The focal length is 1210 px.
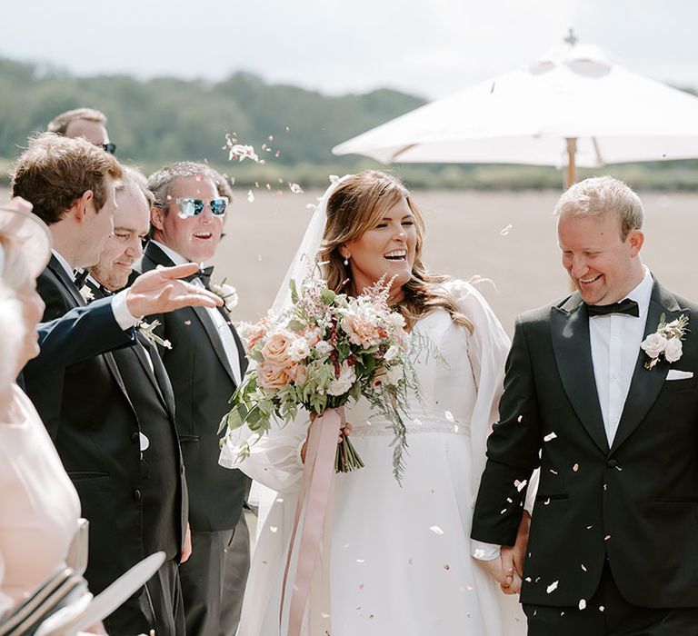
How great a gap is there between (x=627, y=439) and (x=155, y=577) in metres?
1.87

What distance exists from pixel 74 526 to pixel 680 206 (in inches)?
1791

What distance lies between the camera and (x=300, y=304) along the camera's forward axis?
16.1ft

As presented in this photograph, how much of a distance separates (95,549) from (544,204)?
41.1 metres

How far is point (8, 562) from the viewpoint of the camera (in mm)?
2688

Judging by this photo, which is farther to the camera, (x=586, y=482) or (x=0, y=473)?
(x=586, y=482)

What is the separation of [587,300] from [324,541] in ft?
4.98

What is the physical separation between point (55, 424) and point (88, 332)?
0.42 m

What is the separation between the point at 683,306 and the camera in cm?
466

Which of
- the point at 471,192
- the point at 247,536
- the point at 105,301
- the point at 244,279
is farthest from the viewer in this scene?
the point at 471,192

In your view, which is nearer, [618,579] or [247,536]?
[618,579]

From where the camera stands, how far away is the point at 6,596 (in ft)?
8.57

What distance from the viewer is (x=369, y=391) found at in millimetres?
4910

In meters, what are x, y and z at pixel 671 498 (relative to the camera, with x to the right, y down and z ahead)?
(1.20, 0.67, 4.52)

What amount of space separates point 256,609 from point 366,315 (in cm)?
160

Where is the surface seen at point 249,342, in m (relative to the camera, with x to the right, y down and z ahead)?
(-0.40, 0.10, 4.93)

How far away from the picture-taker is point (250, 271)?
37.4m

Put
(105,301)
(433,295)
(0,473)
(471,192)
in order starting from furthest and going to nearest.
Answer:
(471,192) > (433,295) > (105,301) > (0,473)

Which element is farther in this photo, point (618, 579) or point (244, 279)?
point (244, 279)

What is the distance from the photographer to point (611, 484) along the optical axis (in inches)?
179

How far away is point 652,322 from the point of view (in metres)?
4.62

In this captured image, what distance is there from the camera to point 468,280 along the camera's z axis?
18.3 feet

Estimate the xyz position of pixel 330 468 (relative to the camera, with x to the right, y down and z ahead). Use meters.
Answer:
(-0.08, 0.61, 4.89)
